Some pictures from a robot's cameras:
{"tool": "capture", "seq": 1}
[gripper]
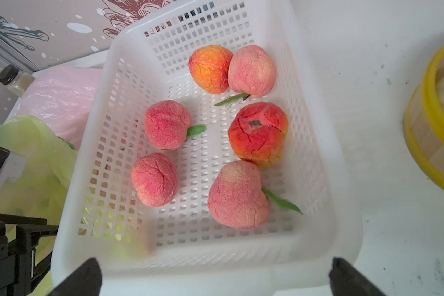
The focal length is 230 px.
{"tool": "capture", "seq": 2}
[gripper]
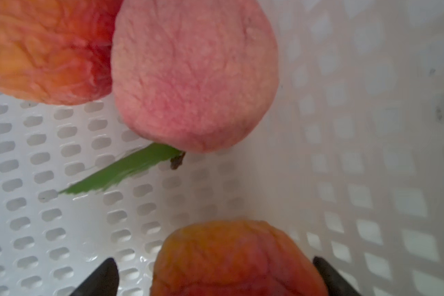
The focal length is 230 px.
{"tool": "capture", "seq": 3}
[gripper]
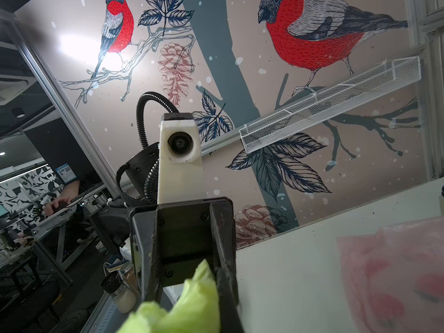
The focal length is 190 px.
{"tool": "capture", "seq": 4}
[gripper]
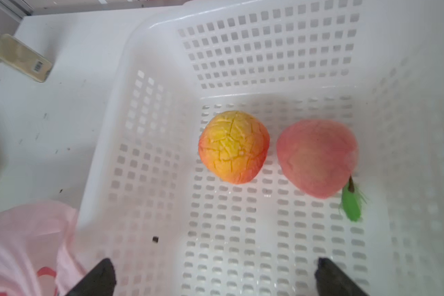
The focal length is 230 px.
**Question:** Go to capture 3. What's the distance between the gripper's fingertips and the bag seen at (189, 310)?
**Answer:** 3 cm.

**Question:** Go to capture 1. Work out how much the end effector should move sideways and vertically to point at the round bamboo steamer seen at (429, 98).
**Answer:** Right: 19 cm / up: 3 cm.

